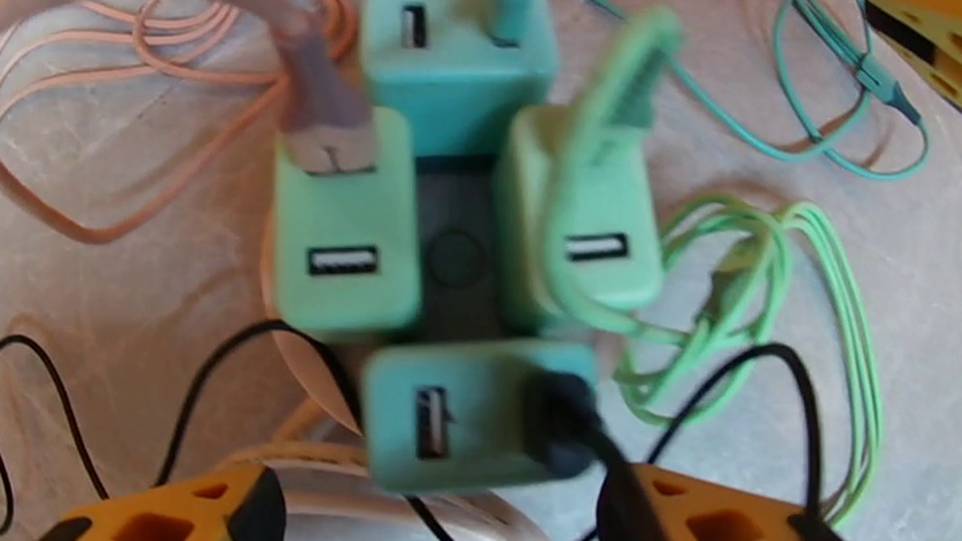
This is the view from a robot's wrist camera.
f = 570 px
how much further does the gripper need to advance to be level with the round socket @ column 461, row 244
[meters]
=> Close to 0.044 m.
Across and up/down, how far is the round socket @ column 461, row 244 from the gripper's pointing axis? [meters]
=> Move 0.004 m to the right and 0.022 m up.
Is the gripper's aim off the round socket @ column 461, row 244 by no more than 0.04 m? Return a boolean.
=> true
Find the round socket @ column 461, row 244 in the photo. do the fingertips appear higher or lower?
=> In the photo, the fingertips appear lower than the round socket @ column 461, row 244.
